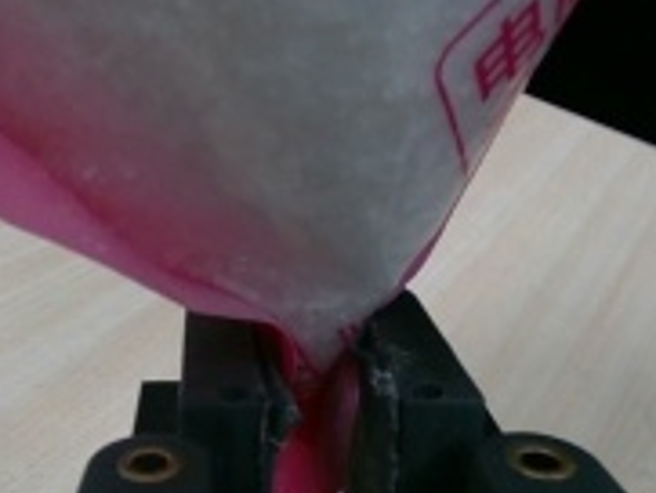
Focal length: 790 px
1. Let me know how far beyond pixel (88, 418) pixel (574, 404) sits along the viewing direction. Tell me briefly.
Something like 1.7 inches.
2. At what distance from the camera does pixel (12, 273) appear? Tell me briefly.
Roughly 7.6 inches from the viewpoint.
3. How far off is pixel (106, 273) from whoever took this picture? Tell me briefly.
Close to 7.9 inches.
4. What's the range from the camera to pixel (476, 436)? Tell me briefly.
Around 3.1 inches.
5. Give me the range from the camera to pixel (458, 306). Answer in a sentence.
Its depth is about 8.9 inches.
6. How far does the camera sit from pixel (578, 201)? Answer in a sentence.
It's 11.4 inches away.
